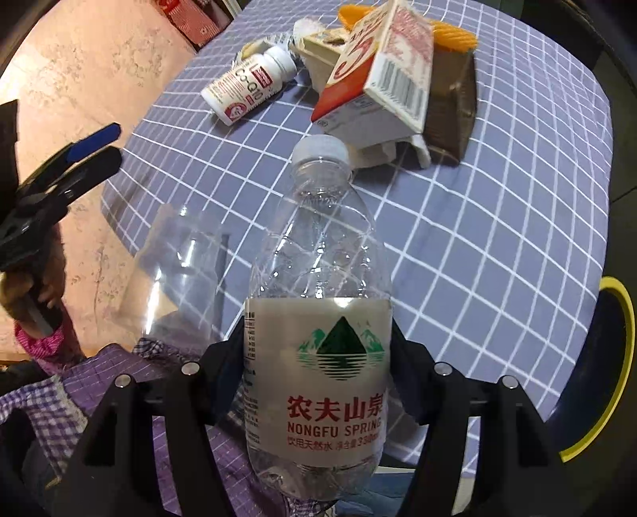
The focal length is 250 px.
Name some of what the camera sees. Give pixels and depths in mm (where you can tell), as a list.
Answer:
- water bottle (318, 325)
- milk carton (374, 75): 80 mm
- brown box (450, 107): 100 mm

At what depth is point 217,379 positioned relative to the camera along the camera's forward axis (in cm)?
7.3

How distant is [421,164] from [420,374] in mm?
132

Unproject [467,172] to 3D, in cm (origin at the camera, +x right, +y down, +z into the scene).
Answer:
(10.7, -6.1, 13.9)

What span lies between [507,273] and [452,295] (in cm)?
4.4

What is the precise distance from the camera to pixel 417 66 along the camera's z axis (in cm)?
8.8

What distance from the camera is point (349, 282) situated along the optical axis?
0.303 feet

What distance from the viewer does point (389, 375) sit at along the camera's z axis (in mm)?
91

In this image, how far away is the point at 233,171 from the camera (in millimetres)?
188

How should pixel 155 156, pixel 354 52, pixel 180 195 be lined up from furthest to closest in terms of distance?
pixel 155 156 → pixel 180 195 → pixel 354 52

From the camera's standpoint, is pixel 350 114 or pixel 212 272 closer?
pixel 350 114

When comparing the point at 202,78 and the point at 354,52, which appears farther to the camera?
the point at 202,78

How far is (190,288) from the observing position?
17.9cm

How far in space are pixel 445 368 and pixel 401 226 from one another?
0.311 ft

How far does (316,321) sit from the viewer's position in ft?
0.26

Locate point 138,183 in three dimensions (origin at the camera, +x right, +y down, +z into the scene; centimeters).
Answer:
(-21.5, -9.4, 22.9)

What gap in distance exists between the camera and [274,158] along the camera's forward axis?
0.18 m

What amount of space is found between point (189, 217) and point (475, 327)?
9.20 inches
